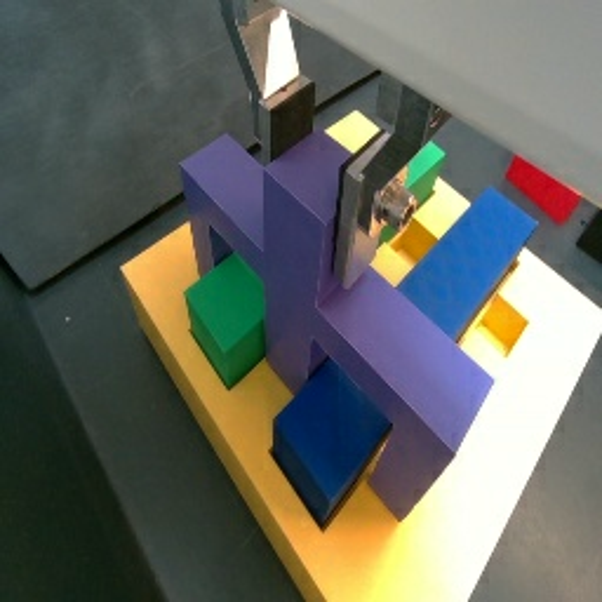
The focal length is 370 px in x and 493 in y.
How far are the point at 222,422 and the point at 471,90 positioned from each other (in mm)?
165

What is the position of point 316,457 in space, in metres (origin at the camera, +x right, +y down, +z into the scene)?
(0.010, 0.050, 0.160)

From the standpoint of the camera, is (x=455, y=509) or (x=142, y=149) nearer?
(x=455, y=509)

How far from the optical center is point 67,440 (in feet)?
0.67

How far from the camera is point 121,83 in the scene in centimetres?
30.5

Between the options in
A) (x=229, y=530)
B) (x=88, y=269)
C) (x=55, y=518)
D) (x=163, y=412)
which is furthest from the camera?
(x=88, y=269)

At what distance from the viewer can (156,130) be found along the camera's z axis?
0.32 m

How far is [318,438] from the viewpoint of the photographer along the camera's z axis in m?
0.16

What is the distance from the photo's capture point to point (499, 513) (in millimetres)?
180

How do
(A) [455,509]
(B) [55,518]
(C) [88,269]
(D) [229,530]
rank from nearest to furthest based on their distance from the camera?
1. (B) [55,518]
2. (A) [455,509]
3. (D) [229,530]
4. (C) [88,269]

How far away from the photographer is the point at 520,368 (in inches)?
8.68

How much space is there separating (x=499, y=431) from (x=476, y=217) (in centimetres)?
10.3

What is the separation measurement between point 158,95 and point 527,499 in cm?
36.9

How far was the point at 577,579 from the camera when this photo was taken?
0.22 m

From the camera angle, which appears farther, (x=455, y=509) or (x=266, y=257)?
(x=455, y=509)

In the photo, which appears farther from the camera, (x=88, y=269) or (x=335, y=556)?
(x=88, y=269)

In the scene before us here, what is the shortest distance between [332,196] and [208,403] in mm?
116

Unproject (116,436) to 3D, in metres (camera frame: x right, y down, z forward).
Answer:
(-0.117, 0.066, 0.241)

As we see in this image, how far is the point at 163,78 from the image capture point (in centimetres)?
32.4

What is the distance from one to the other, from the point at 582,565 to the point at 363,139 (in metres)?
0.27

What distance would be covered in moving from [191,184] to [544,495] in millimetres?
263

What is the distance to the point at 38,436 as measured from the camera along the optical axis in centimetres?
17.9

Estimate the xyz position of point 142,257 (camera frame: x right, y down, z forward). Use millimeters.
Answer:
(-101, -23, 244)
